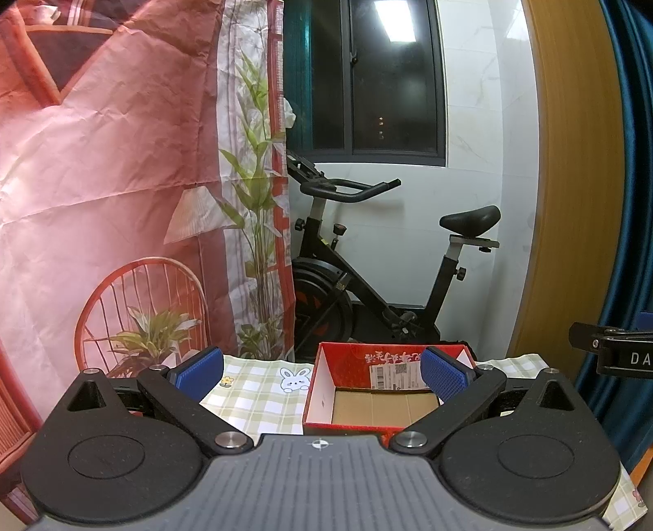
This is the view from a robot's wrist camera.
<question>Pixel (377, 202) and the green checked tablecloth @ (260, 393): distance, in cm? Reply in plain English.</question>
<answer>About 109 centimetres, straight-line.</answer>
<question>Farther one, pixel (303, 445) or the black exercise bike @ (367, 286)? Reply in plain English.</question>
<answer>The black exercise bike @ (367, 286) is the more distant one.</answer>
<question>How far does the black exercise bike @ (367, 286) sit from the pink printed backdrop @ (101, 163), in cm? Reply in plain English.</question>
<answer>Estimated: 108 centimetres.</answer>
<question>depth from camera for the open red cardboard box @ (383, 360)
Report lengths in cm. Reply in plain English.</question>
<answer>Depth: 60 centimetres.</answer>
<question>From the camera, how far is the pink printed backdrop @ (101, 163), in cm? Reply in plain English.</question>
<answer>Its depth is about 43 centimetres.</answer>
